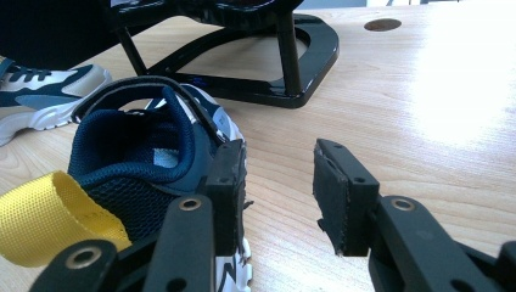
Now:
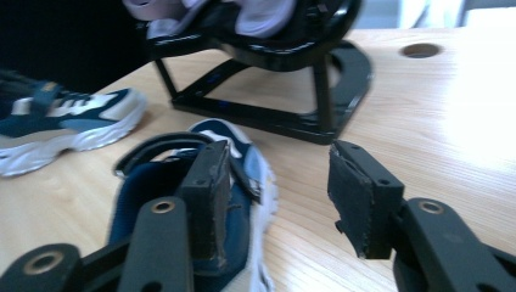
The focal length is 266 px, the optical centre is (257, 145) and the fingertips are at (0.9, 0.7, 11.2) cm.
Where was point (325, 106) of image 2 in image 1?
[291, 69]
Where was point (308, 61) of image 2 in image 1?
[274, 18]
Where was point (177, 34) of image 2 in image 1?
[140, 1]
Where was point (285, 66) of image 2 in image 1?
[252, 25]
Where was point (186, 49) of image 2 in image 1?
[152, 18]
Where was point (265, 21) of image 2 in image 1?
out of view
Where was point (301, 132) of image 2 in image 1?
[269, 97]
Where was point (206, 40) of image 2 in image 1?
[171, 7]
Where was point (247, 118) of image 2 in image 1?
[217, 88]
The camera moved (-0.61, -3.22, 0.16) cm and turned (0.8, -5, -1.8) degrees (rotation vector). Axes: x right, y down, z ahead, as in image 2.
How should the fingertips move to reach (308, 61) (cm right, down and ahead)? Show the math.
In image 1: (274, 18)
Lens distortion: small
Corrected for the turn = (274, 18) rotated by (-0.8, 5, 1.8) degrees = (301, 22)
Shift in y = 22 - 61 = -39 px
Pixels from centre = 22 - 145 = -123 px
Depth = (focal length * move down - pixels from centre * move ahead) / shift = (266 * (-3.22) - (-123) * 0.16) / (-39) = (-856.52 - (-19.68)) / (-39) = -836.84 / (-39) = 21.5 cm
Right of the camera = (x - centre x) * depth / focal length = (308 - 257) * 21.5 / 266 = 4.1 cm
Down from the camera = (y - centre y) * depth / focal length = (61 - 145) * 21.5 / 266 = -6.8 cm
Offset = (right, down, depth) - fingertips = (4.1, -6.8, 21.5) - (0.9, 0.7, 11.2) = (3.2, -7.5, 10.3) cm
Would the fingertips close on that exact spot? no
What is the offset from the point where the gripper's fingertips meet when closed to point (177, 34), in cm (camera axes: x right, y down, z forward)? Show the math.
In image 1: (140, 1)
Lens distortion: small
Corrected for the turn = (140, 1) rotated by (-0.8, 5, 1.8) degrees = (172, 7)
Shift in y = 7 - 34 = -27 px
Pixels from centre = 7 - 145 = -138 px
Depth = (focal length * move down - pixels from centre * move ahead) / shift = (266 * (-3.22) - (-138) * 0.16) / (-27) = (-856.52 - (-22.08)) / (-27) = -834.44 / (-27) = 30.9 cm
Right of the camera ≈ -9.4 cm
Down from the camera ≈ -13.0 cm
Offset = (right, down, depth) - fingertips = (-9.4, -13.0, 30.9) - (0.9, 0.7, 11.2) = (-10.3, -13.7, 19.7) cm
Would the fingertips close on that exact spot? no
